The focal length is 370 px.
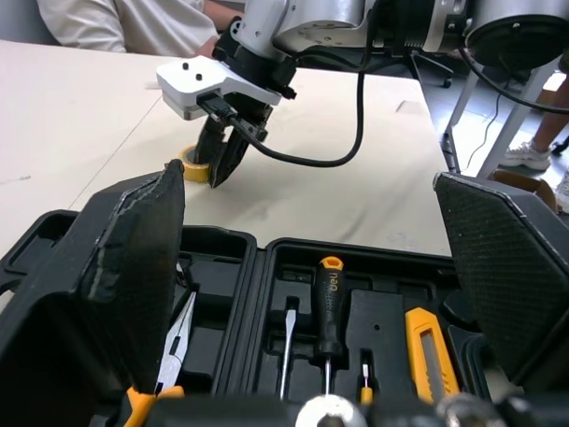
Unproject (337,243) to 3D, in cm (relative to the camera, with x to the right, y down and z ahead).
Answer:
(4.5, 2.5, 31.0)

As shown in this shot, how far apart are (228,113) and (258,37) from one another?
0.075 meters

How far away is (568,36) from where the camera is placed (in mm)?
253

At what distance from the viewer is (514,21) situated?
24.7cm

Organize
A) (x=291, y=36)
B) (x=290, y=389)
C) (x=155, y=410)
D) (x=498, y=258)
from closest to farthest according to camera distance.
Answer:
(x=155, y=410) → (x=498, y=258) → (x=290, y=389) → (x=291, y=36)

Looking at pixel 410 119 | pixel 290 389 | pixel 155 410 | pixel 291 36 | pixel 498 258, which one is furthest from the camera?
pixel 410 119

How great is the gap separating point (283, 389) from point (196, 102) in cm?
22.4

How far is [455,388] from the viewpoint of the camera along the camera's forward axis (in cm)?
22.1

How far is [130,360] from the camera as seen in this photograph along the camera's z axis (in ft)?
0.212

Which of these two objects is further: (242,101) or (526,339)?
(242,101)

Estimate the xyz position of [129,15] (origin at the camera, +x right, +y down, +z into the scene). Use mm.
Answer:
(-358, -457, 832)

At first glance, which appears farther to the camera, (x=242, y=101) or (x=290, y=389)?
(x=242, y=101)

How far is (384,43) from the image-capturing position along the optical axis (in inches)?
11.73

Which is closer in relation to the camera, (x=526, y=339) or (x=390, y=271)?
(x=526, y=339)

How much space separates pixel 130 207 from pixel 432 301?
267 mm

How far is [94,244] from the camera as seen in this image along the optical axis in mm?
59

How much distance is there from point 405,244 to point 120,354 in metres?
0.313

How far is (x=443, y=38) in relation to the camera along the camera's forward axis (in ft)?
0.925

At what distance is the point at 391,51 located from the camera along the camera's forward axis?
0.984 ft

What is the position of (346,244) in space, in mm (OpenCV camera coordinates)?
(52, 26, 310)

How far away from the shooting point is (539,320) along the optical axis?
0.061 meters

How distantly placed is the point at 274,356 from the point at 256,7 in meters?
0.273

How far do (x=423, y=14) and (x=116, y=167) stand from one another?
0.360 metres
